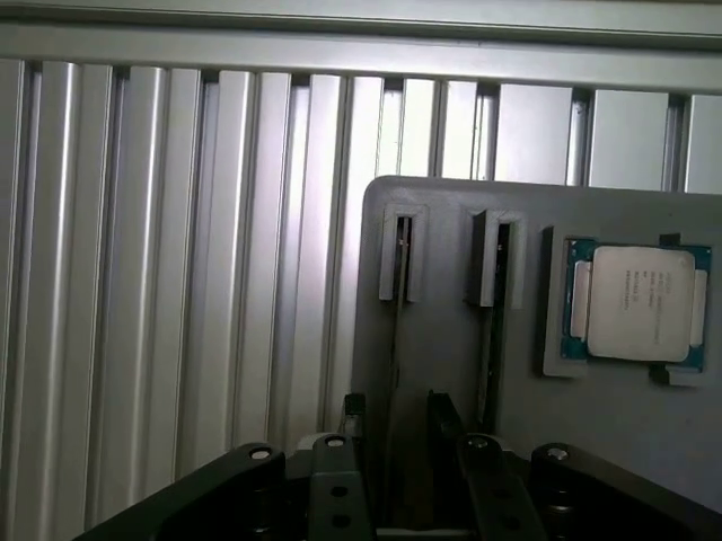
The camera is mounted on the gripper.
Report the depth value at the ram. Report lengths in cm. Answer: approx. 18.0 cm
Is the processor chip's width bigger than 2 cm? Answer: yes
